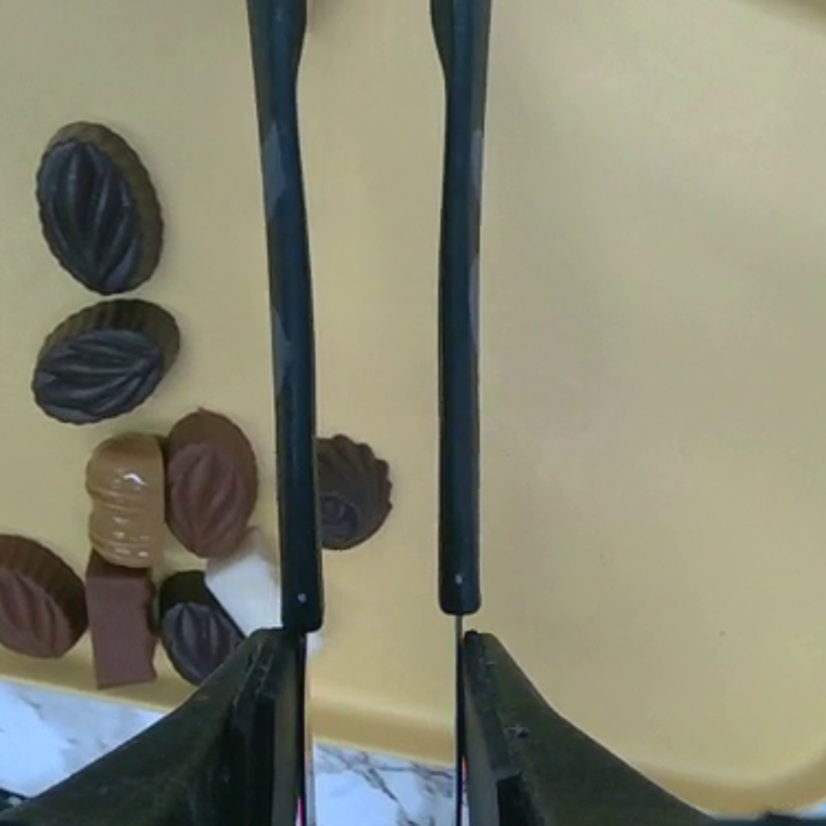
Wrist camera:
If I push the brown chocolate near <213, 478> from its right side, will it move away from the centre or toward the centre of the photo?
away from the centre
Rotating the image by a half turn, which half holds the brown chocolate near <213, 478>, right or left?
right
